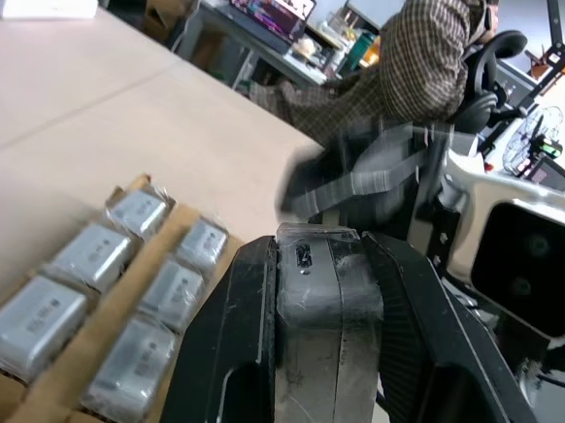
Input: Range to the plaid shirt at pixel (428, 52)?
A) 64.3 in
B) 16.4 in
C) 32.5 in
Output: C
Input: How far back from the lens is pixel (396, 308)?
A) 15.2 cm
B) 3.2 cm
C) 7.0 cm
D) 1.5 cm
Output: C
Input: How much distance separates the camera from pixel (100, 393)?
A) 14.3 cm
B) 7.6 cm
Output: A
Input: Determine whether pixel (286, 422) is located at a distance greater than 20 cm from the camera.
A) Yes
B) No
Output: B
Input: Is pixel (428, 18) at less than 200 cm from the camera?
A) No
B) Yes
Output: B
